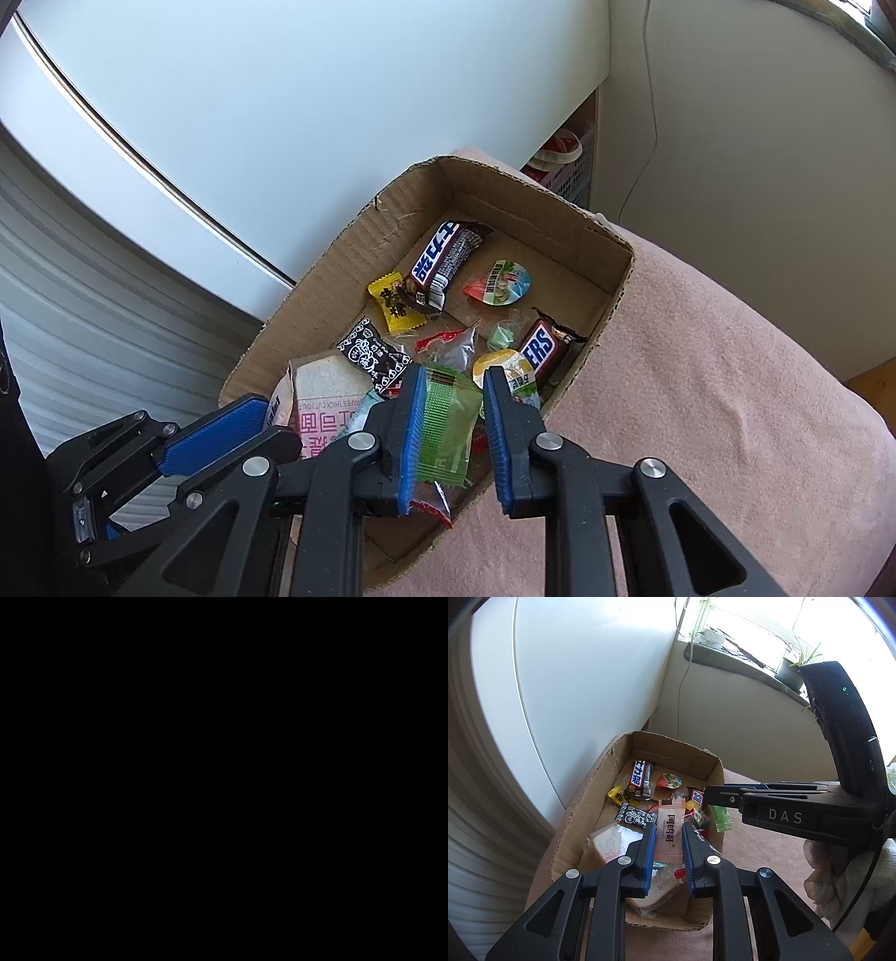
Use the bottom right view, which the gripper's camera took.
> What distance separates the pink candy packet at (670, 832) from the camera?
11.9 centimeters
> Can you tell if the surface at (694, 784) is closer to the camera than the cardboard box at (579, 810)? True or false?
false
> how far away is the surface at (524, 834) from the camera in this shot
27.3 centimeters
